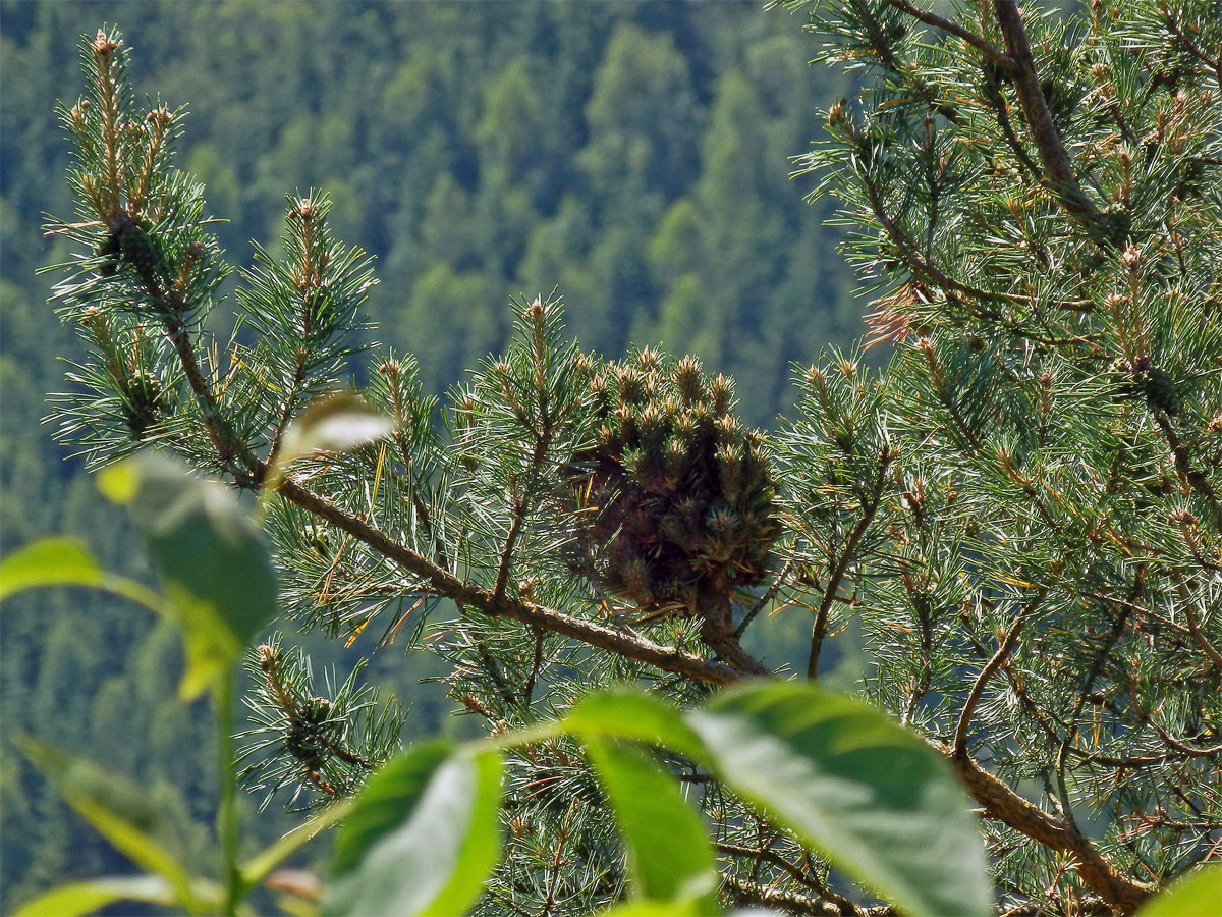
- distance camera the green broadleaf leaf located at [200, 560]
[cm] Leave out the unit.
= 56
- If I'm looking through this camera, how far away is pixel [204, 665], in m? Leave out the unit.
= 0.56
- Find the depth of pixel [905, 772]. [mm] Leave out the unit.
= 555
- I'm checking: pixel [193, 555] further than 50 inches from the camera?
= No
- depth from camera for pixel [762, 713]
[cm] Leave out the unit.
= 56
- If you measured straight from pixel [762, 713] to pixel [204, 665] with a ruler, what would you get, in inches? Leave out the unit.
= 7
